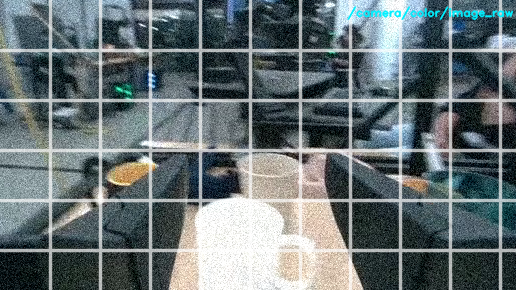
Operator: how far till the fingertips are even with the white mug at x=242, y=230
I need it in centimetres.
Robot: The white mug at x=242, y=230 is 17.3 centimetres ahead.
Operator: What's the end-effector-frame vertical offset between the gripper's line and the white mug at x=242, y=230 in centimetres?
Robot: Estimate: 16.9 centimetres down.
